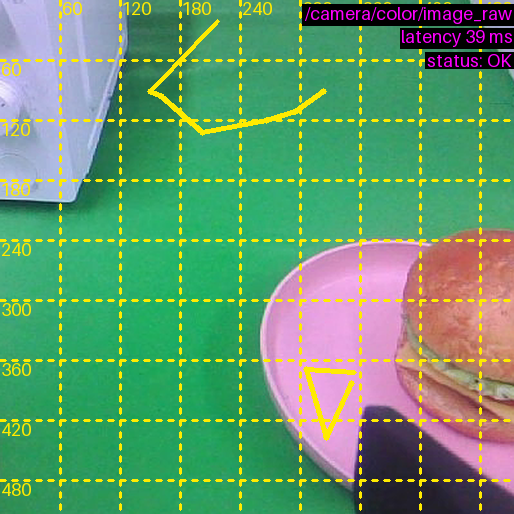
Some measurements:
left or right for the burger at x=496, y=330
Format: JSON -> {"estimate": "right"}
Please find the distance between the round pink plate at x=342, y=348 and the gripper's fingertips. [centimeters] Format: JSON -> {"estimate_cm": 33.4}
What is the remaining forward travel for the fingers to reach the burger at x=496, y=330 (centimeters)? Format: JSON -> {"estimate_cm": 20.7}
